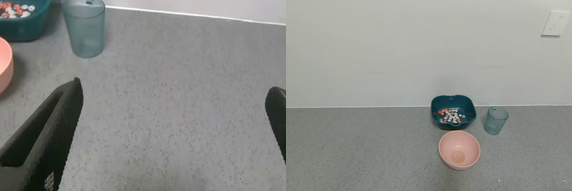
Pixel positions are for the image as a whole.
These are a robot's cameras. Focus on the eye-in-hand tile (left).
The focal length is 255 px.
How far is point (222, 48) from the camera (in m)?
0.651
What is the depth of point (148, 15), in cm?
70.4
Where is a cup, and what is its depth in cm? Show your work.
Position in the image: (84, 24)
Endpoints: (66, 26), (104, 26)
Span in the image = 104 − 66 = 38 px
Physical span ≈ 7.4 cm
Distance from the camera = focal length × physical span / span in the image = 255 × 7.4 / 38 = 49.7 cm
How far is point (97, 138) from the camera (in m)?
0.445
